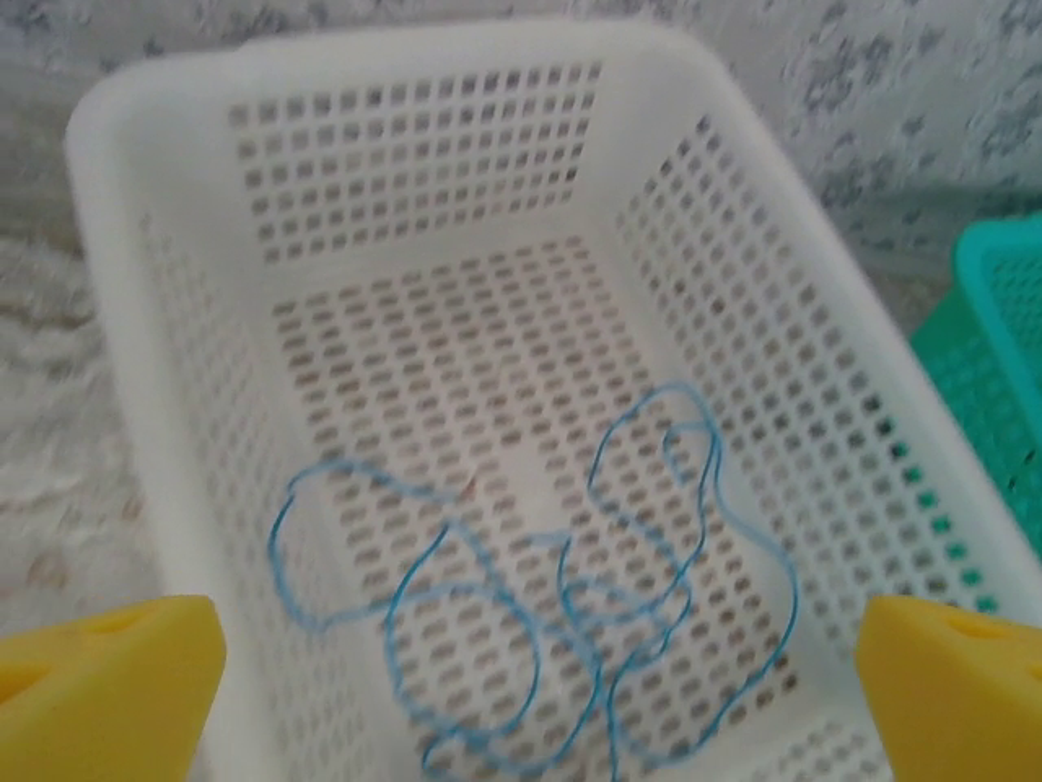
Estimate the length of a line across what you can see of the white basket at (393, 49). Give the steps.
True size ≈ 27.8 cm
Opposite edges: (121, 401), (936, 401)
Size in pixels = 936 − 121 = 815 px
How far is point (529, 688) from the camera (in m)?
0.26
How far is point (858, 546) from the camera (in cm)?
27.2
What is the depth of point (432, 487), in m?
0.28
